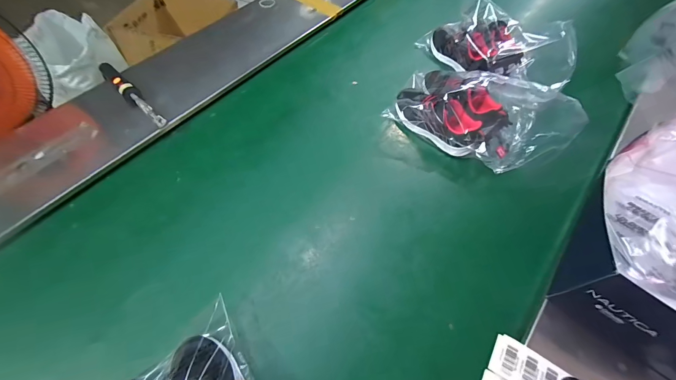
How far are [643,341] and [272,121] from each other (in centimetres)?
72.6

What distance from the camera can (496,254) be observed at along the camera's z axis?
0.533m

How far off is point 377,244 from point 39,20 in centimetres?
160.3

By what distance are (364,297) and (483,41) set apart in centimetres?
67.0

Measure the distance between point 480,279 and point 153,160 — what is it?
68.9 centimetres

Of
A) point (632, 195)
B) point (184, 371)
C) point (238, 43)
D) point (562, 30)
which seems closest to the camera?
point (184, 371)

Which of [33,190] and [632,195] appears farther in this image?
[33,190]

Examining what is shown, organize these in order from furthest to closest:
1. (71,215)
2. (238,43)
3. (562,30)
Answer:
(238,43) → (562,30) → (71,215)

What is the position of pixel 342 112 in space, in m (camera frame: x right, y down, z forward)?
(0.011, -0.187, 0.686)

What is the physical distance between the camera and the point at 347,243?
1.703ft

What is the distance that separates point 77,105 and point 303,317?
842 mm

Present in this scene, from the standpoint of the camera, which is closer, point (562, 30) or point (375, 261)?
point (375, 261)

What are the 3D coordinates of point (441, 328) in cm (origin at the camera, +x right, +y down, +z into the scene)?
(16.2, 21.7, 44.3)

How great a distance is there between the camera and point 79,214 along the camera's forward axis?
0.564 meters

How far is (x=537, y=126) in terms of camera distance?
607mm

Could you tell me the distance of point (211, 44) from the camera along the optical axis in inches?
29.42

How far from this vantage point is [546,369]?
0.382 m

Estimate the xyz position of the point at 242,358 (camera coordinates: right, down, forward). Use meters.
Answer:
(-0.143, 0.252, 0.425)

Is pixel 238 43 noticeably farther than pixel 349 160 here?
Yes

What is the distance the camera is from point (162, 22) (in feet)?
4.185

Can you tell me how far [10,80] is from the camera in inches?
23.17

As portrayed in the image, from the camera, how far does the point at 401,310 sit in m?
0.467

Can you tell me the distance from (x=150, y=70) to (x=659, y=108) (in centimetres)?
113.6
